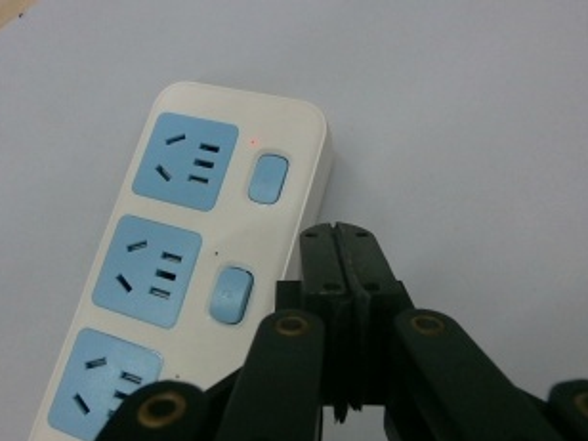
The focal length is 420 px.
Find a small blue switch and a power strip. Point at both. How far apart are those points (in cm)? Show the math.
Small blue switch: pixel (233, 285), depth ≈ 13.6 cm
Power strip: pixel (216, 207), depth ≈ 14.6 cm
Offset in the image plane ≈ 2.7 cm
Depth offset = 14.6 - 13.6 = 1.0 cm
Total distance = sqrt(offset in the image plane^2 + depth offset^2) = sqrt(2.7^2 + 1.0^2) = 2.9 cm
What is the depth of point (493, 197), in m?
0.160
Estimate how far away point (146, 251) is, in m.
0.147
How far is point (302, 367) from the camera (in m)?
0.062
